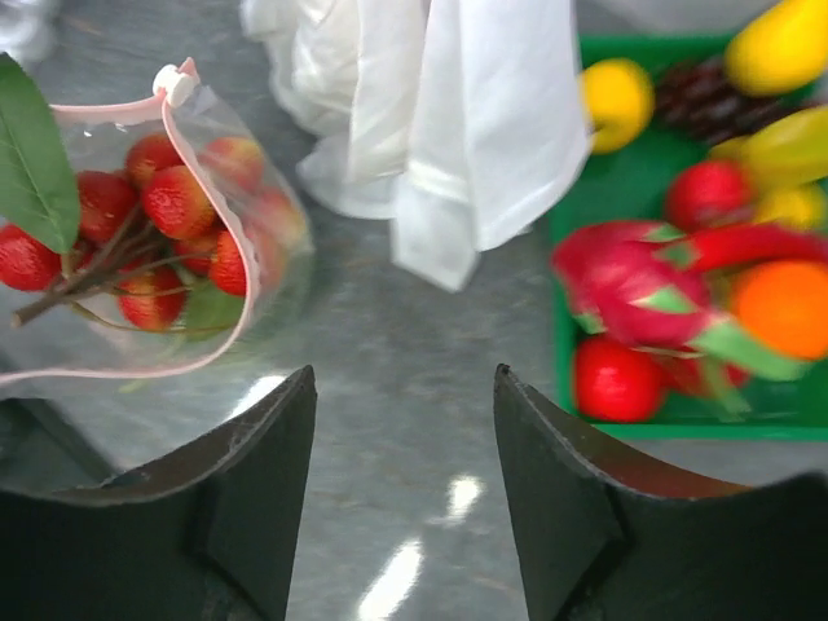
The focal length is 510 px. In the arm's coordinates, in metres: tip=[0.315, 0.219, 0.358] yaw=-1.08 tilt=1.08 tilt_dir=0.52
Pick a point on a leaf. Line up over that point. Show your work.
Leaf: at (211, 307)
Spot straight below the gripper: (431, 409)
Error right in the picture: about -0.115 m
Error up in the picture: about 0.050 m
Picture right, in the arm's axes = (cos(yaw), sin(yaw)) = (cos(-1.08), sin(-1.08)) = (0.471, -0.882)
Picture up, in the arm's axes = (-sin(yaw), cos(yaw)) = (0.882, 0.471)
Move = error right * picture right + error up * picture up = -0.115 * (0.471, -0.882) + 0.050 * (0.882, 0.471) = (-0.010, 0.125) m
Goal = tip + move = (0.315, 0.219) + (-0.010, 0.125) = (0.305, 0.344) m
Length of the move = sqrt((-0.010)^2 + 0.125^2) = 0.125 m
Lined up before moving (within 0.02 m)? 0.125 >= 0.02, so no
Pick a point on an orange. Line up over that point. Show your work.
Orange: at (780, 296)
Spot straight below the gripper: (431, 409)
Error right in the picture: about 0.245 m
Error up in the picture: about 0.070 m
Picture right, in the arm's axes = (cos(yaw), sin(yaw)) = (cos(-1.08), sin(-1.08)) = (0.471, -0.882)
Picture up, in the arm's axes = (-sin(yaw), cos(yaw)) = (0.882, 0.471)
Move = error right * picture right + error up * picture up = 0.245 * (0.471, -0.882) + 0.070 * (0.882, 0.471) = (0.177, -0.183) m
Goal = tip + move = (0.315, 0.219) + (0.177, -0.183) = (0.492, 0.036) m
Length of the move = sqrt(0.177^2 + (-0.183)^2) = 0.255 m
Lined up before moving (within 0.02 m)? 0.255 >= 0.02, so no
